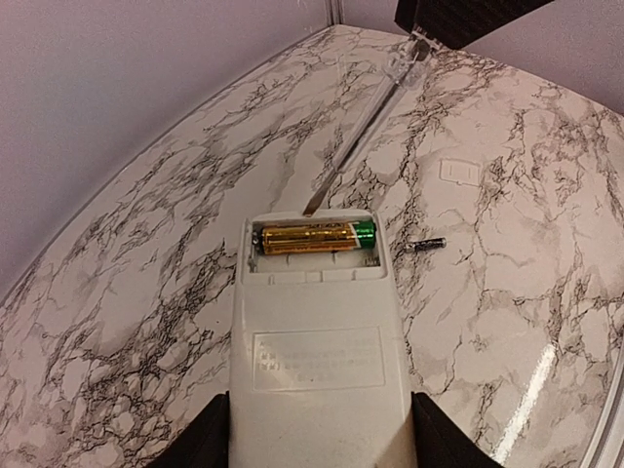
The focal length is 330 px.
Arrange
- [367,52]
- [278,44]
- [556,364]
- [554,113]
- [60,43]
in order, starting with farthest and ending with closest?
[278,44]
[367,52]
[554,113]
[60,43]
[556,364]

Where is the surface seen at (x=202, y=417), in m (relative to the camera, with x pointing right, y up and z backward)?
(-0.031, -0.048, -0.077)

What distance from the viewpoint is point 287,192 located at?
38.7cm

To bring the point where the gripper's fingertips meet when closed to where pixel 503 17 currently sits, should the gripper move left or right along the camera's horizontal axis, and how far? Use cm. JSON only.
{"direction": "right", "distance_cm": 4.7}

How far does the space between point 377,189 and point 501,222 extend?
0.146 m

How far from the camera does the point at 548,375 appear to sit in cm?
22.5

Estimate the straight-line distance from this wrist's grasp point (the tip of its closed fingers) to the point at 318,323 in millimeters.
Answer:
29

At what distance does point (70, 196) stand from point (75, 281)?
0.181 m

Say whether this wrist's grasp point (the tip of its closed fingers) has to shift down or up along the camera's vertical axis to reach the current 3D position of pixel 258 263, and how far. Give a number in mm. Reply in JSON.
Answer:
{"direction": "up", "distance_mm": 45}

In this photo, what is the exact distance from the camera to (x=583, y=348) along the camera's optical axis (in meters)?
0.229

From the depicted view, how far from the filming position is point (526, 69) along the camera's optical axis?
1.657 feet

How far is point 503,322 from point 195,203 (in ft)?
1.235

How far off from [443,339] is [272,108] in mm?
422

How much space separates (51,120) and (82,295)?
0.914ft

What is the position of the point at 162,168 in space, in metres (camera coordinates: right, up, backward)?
(-0.240, 0.112, -0.461)

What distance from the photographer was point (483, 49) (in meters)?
0.540

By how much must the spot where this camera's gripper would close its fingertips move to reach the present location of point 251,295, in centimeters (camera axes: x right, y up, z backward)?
(-2.2, 3.6, -0.9)

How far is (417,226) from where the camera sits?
0.334m

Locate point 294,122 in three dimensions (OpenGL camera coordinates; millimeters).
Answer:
(-34, 176, -467)

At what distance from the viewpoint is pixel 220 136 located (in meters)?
0.478

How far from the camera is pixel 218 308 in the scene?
31.4 cm

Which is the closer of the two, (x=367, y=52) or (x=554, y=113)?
(x=554, y=113)

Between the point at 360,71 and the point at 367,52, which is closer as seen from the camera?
the point at 360,71

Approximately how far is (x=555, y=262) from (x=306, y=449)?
32.8 centimetres

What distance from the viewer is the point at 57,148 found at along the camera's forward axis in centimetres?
39.7

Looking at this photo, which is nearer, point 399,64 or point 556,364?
point 399,64

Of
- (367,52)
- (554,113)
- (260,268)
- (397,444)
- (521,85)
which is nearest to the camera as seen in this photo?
(397,444)
